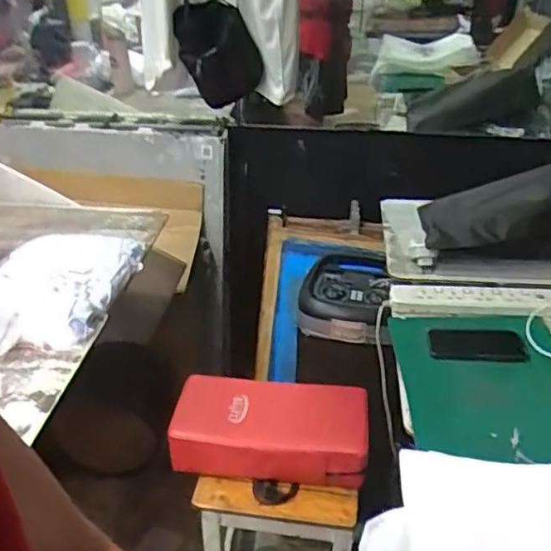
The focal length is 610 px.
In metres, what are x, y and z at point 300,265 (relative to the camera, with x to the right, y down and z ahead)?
(0.077, -0.029, 1.834)

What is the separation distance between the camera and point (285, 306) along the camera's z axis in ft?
6.163

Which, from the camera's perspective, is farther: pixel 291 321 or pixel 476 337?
pixel 291 321

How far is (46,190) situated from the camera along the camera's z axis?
1596 mm

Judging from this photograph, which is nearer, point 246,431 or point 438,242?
point 246,431

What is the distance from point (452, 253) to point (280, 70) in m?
0.702

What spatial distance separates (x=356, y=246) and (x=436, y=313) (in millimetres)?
632

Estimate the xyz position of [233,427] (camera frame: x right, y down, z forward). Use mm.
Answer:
(-86, 313, 1246)

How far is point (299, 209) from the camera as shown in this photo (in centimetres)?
187.8

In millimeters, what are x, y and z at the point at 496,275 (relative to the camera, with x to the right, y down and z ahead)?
(488, 1, 1338)

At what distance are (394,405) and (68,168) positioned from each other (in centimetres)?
127.8

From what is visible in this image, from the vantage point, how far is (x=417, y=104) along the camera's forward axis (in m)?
2.240

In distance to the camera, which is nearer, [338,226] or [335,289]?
[335,289]

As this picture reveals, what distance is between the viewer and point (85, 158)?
194.6 centimetres

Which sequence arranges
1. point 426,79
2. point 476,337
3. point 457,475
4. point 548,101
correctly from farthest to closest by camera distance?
point 426,79 → point 548,101 → point 476,337 → point 457,475

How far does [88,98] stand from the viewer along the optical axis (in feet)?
6.969

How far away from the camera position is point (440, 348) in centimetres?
114.8

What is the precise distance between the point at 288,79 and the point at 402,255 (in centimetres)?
60.9

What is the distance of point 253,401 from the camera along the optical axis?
1302mm

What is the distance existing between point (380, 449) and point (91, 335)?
66.9cm

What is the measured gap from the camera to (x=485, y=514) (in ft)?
2.456

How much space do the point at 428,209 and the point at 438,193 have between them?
0.105m

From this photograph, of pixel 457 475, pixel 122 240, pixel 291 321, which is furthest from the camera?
pixel 291 321
